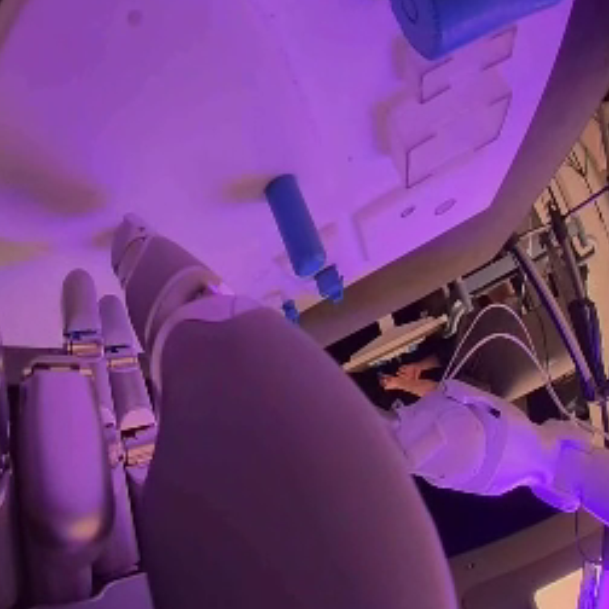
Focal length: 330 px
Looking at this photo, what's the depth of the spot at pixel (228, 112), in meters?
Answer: ~0.117 meters
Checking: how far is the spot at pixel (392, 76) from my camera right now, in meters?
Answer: ~0.142 meters
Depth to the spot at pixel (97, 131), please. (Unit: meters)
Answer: ~0.090 meters
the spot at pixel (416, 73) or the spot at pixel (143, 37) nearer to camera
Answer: The spot at pixel (143, 37)
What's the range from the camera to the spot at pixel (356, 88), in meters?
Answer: ~0.139 meters
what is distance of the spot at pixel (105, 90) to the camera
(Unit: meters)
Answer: ~0.082 meters
